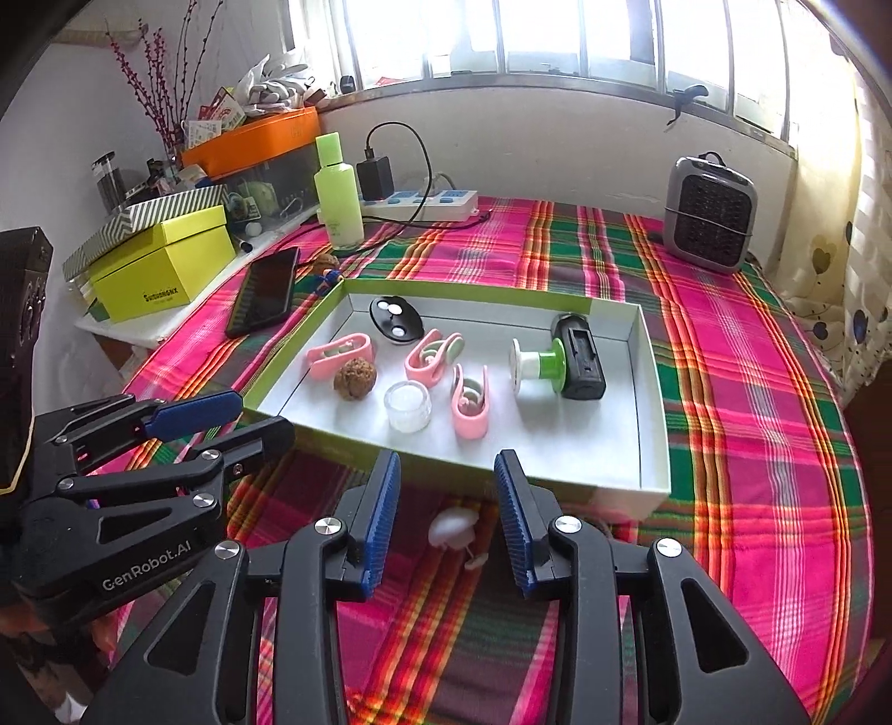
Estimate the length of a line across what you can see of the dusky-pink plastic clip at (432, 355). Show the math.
Real span ≈ 2.6 cm
Opposite edges: (417, 344), (447, 366)
Apparent span = sqrt((447 - 417)^2 + (366 - 344)^2) = 37 px
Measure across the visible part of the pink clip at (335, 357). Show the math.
Real span ≈ 4.8 cm
Opposite edges: (309, 367), (371, 344)
Apparent span = sqrt((371 - 309)^2 + (367 - 344)^2) = 66 px
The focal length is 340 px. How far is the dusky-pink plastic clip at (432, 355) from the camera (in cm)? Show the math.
Depth = focal length * real span / apparent span = 340 * 2.6 / 37 = 23.9 cm
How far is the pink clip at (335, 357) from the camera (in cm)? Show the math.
Depth = focal length * real span / apparent span = 340 * 4.8 / 66 = 24.7 cm
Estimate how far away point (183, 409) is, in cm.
13.4
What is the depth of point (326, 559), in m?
0.070
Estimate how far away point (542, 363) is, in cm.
20.1
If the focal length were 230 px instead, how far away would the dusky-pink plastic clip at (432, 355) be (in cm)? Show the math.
Depth = focal length * real span / apparent span = 230 * 2.6 / 37 = 16.2 cm
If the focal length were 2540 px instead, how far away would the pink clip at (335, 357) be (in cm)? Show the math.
Depth = focal length * real span / apparent span = 2540 * 4.8 / 66 = 184.7 cm
